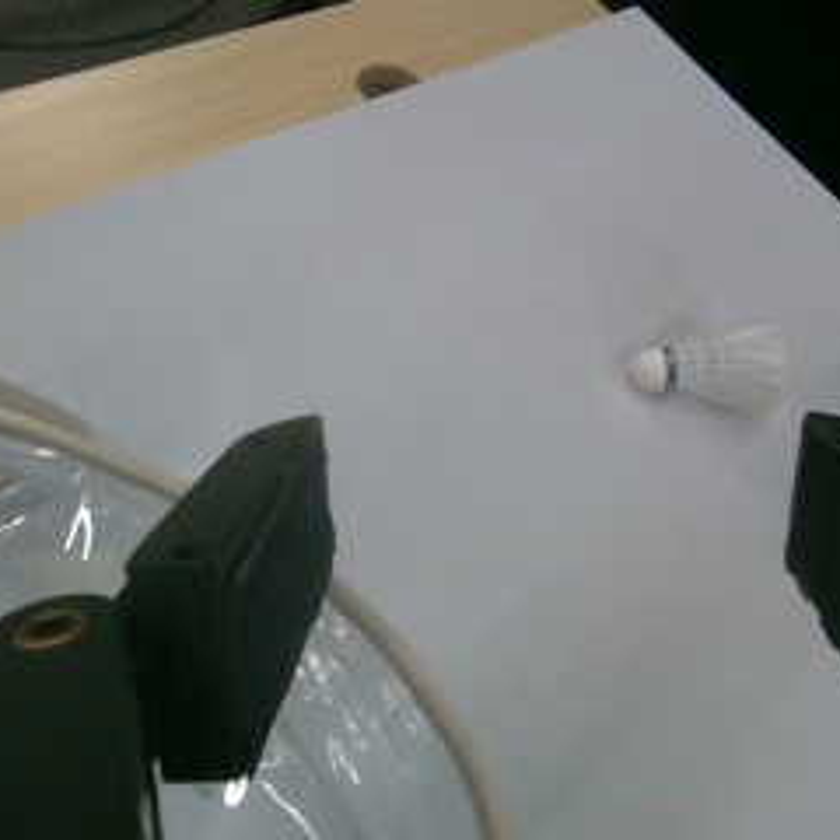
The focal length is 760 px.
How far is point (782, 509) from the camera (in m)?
0.443
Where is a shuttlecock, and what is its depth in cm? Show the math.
Location: (708, 369)
Opposite edges: (628, 371), (785, 371)
Apparent size = 785 − 628 = 157 px
Actual size ≈ 8.6 cm
Depth = focal length × actual size / apparent size = 760 × 8.6 / 157 = 41.6 cm
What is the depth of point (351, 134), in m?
0.458
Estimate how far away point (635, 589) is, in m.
0.389
